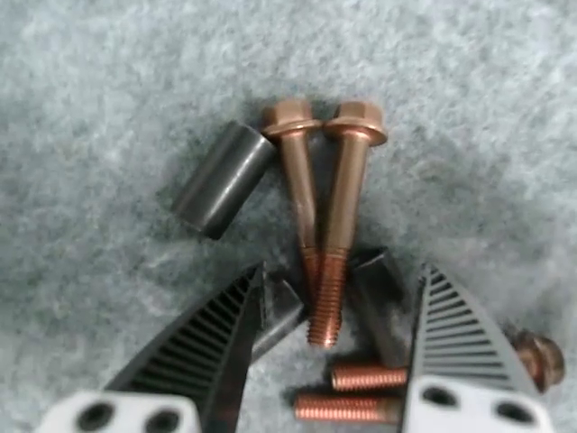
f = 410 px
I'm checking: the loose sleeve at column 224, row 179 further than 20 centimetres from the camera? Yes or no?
No

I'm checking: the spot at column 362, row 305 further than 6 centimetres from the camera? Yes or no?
Yes

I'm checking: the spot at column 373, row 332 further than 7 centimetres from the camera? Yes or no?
Yes

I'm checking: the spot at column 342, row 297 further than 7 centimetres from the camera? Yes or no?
Yes

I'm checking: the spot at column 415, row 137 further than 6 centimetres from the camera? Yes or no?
Yes

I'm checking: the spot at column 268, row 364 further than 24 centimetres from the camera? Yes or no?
No

